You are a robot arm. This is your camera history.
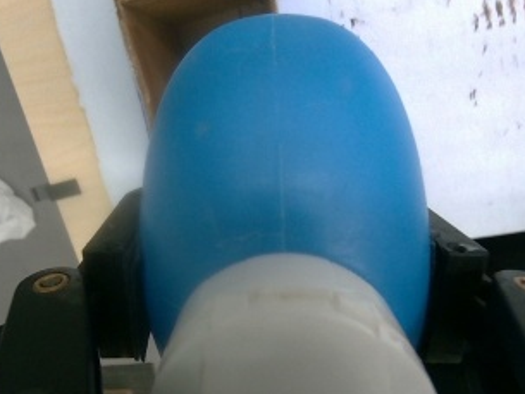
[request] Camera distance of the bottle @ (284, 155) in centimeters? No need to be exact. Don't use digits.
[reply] Seven centimetres.
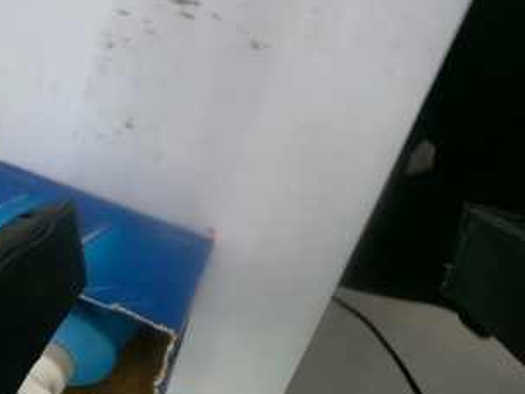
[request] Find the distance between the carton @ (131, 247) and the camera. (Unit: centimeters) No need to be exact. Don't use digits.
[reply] Thirty-one centimetres.
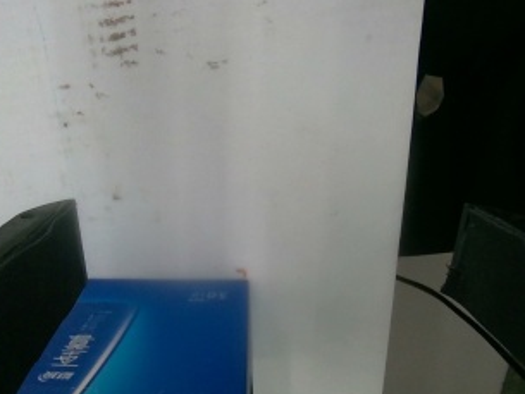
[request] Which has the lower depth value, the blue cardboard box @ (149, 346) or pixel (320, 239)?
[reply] The blue cardboard box @ (149, 346).
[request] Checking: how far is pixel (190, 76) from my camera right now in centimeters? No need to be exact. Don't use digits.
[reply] Thirty centimetres.
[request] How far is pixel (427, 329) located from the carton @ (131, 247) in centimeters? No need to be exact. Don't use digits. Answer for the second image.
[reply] One hundred ten centimetres.
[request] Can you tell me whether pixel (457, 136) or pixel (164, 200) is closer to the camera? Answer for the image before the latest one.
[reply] Pixel (164, 200).
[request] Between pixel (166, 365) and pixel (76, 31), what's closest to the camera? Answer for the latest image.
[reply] Pixel (166, 365).
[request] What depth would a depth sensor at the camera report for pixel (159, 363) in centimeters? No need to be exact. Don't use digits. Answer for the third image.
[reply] Twenty-five centimetres.
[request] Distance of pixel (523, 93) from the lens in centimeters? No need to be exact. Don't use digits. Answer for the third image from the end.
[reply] Forty centimetres.
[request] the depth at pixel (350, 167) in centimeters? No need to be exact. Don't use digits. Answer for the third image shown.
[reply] Thirty-three centimetres.
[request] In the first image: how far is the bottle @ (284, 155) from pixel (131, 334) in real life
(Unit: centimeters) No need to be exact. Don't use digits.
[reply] Five centimetres.
